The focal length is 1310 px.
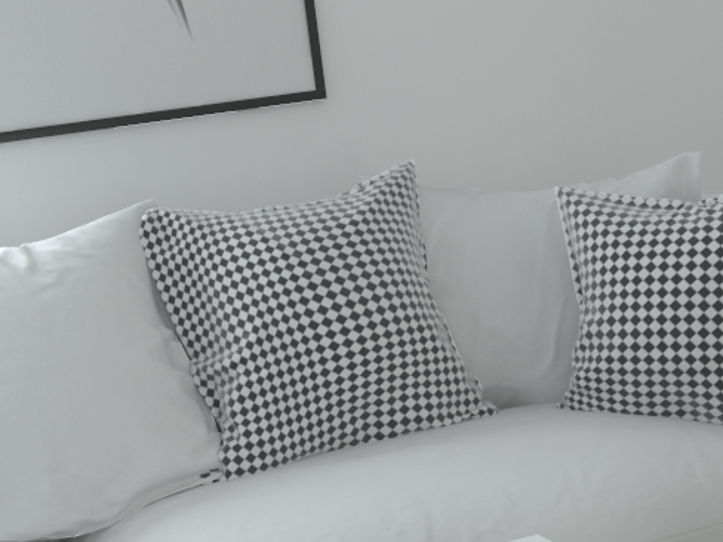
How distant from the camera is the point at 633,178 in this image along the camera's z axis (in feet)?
7.87

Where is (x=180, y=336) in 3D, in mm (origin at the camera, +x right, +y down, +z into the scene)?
(-308, 111, 2210)

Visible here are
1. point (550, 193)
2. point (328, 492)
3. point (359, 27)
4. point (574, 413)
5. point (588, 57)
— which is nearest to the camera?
point (328, 492)

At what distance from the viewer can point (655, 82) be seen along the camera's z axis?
306cm

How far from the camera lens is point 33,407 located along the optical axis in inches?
77.9

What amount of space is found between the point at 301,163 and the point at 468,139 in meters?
0.39

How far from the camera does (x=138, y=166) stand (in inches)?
103

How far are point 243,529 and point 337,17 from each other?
1290 mm

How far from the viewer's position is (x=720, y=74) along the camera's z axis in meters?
3.13

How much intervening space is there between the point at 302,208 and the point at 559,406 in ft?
1.84

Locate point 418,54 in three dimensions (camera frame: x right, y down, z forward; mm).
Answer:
(118, -457, 2830)

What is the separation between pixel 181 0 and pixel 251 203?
0.42 m

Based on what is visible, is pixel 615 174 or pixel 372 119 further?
pixel 615 174

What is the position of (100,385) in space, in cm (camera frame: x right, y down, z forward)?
(-41, 18, 202)

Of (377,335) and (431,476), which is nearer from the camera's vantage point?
(431,476)

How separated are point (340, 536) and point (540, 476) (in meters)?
0.33

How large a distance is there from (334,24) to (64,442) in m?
1.16

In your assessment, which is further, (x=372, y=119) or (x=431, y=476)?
(x=372, y=119)

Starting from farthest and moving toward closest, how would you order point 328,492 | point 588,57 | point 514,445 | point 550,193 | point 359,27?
1. point 588,57
2. point 359,27
3. point 550,193
4. point 514,445
5. point 328,492

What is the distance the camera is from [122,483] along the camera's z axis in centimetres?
201

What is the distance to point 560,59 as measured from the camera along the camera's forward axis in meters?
2.96

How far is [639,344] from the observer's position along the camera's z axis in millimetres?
2139

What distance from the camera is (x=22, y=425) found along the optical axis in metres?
1.97
